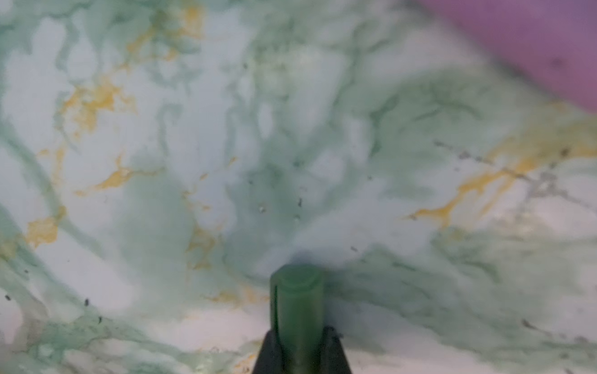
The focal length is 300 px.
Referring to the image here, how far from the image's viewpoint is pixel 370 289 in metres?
0.088

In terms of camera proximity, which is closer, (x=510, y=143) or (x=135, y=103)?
(x=510, y=143)

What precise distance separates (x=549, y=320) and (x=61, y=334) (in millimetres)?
203

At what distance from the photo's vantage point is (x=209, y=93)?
0.255ft

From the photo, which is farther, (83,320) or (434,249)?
(83,320)

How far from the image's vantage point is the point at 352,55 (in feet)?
0.211

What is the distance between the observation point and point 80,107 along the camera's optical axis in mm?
92

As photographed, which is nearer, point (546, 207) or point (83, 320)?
point (546, 207)

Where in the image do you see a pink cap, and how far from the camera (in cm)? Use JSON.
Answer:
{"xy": [494, 4], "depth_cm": 4.6}

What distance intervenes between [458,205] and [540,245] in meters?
0.019

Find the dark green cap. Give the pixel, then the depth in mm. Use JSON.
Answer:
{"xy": [297, 308], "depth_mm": 83}

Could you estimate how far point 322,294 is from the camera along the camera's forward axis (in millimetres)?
86

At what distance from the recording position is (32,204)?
0.120 metres

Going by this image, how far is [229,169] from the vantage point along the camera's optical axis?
8.6 centimetres

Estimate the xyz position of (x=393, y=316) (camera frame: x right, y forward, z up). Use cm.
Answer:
(2.8, 9.0, -3.5)

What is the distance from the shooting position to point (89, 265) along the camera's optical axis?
0.125 m

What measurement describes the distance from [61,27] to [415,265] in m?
0.116

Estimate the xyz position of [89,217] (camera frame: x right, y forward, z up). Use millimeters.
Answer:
(-78, 113, -11)

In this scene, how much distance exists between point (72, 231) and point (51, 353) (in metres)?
0.096
